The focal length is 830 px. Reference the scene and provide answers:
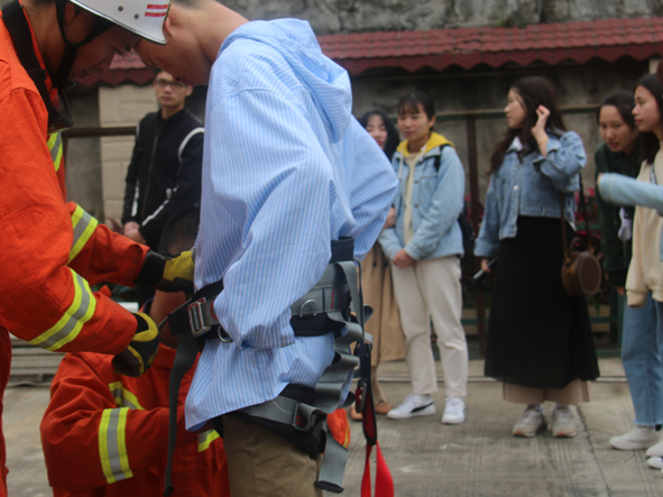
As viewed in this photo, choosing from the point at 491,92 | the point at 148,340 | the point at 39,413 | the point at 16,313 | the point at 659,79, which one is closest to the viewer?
the point at 16,313

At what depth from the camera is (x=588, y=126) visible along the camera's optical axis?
8064 millimetres

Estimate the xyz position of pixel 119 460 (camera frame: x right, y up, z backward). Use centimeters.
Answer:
(-54, -54, -209)

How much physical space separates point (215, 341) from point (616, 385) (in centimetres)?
447

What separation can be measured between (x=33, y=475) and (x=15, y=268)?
2900mm

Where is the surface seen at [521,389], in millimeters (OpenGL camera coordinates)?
(1041, -778, -4667)

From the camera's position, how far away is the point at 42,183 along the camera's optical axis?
1619 millimetres

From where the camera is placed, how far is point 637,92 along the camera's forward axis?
395 cm

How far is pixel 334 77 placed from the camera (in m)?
2.01

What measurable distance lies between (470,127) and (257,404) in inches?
209

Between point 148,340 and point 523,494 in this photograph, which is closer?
point 148,340

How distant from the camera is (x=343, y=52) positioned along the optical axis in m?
8.31

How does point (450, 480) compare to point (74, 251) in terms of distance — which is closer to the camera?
point (74, 251)

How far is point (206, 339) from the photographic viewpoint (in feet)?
6.18

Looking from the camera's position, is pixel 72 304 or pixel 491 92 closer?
pixel 72 304

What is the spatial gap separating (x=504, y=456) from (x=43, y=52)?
10.6 ft

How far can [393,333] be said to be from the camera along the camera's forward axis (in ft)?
17.3

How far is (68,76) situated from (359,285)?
0.91m

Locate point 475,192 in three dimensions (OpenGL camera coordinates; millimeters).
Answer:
(1160, 457, -6782)

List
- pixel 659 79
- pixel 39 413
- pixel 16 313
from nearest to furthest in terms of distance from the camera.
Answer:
pixel 16 313 → pixel 659 79 → pixel 39 413

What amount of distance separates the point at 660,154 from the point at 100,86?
5.72 metres

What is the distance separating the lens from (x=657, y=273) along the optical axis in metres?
4.03

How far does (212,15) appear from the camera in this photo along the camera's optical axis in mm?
2171
